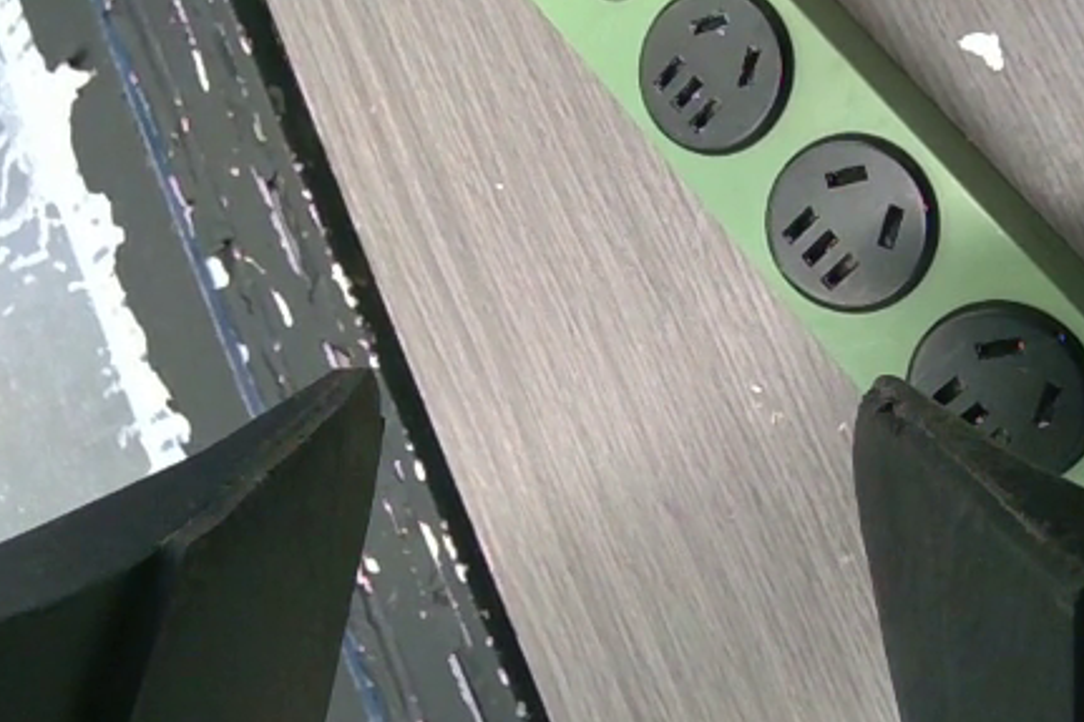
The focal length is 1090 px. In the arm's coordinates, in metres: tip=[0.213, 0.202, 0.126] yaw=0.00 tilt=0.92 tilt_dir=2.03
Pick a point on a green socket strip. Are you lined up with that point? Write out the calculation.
Green socket strip: pixel (836, 205)
Spot straight below the gripper: (833, 324)
Error right in the picture ≈ 0.001 m
Error up in the picture ≈ 0.025 m
Picture right, in the arm's axes = (cos(yaw), sin(yaw)) = (cos(0.00), sin(0.00)) = (1.000, 0.000)
Picture up, in the arm's axes = (-sin(yaw), cos(yaw)) = (0.000, 1.000)
Move = error right * picture right + error up * picture up = 0.001 * (1.000, 0.000) + 0.025 * (0.000, 1.000) = (0.001, 0.025) m
Goal = tip + move = (0.213, 0.202) + (0.001, 0.025) = (0.214, 0.227) m
Distance to move = sqrt(0.001^2 + 0.025^2) = 0.025 m
Lined up (within 0.02 m)? 0.025 >= 0.02, so no
